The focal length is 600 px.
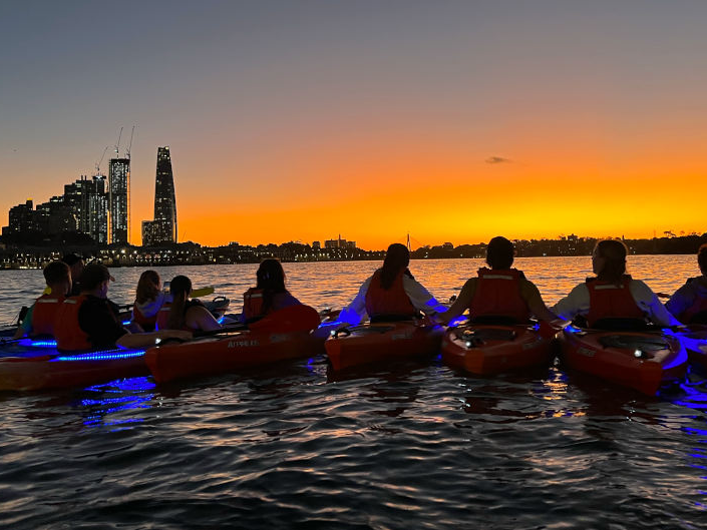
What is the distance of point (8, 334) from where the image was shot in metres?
12.1

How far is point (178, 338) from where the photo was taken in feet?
32.9

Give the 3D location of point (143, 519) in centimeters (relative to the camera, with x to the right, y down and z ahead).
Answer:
(-153, 187, 448)

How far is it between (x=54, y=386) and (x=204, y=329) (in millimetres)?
2444

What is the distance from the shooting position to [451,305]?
11.1 m

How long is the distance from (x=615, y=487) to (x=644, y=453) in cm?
101

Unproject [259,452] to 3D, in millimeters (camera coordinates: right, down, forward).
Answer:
(-943, 1886, 6091)

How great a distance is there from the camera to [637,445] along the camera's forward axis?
228 inches

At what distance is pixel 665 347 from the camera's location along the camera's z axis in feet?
27.1

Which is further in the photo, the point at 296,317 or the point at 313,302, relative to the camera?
the point at 313,302

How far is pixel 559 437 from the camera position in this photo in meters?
6.20

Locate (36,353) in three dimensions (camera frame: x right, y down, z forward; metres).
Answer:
(-4.94, 1.38, 9.62)

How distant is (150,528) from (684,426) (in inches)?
214

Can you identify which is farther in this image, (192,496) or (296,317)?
(296,317)

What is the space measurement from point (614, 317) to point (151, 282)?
26.7ft

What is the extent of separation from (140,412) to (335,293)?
105ft

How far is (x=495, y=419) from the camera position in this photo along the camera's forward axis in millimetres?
7049

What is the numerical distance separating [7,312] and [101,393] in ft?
81.7

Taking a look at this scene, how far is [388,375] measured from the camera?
10163 millimetres

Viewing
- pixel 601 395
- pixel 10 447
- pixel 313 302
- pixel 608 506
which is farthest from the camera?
pixel 313 302

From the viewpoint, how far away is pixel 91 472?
5.61m

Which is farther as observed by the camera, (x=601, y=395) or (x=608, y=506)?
(x=601, y=395)

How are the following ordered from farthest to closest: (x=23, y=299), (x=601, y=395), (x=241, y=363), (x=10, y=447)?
1. (x=23, y=299)
2. (x=241, y=363)
3. (x=601, y=395)
4. (x=10, y=447)
